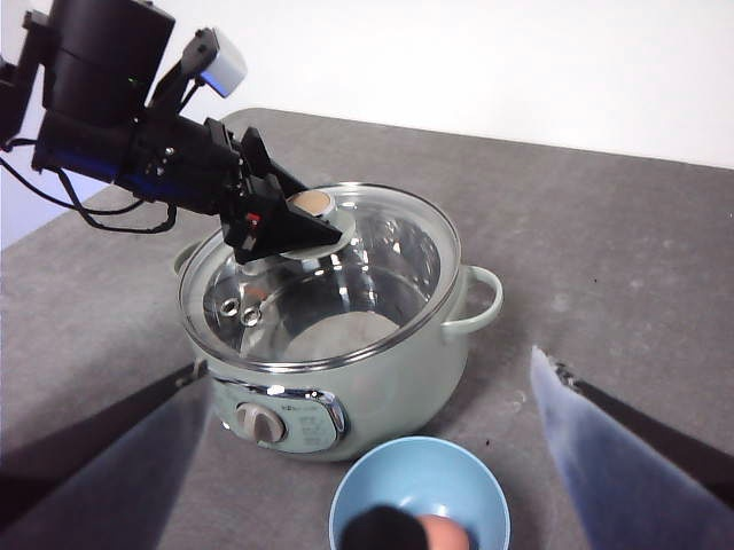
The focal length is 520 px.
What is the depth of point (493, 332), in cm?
53.1
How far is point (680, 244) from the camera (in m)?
0.588
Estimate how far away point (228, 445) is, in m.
0.471
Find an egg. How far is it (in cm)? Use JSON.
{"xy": [442, 533], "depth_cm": 37.0}
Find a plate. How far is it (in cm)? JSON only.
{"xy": [357, 504], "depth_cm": 38.1}
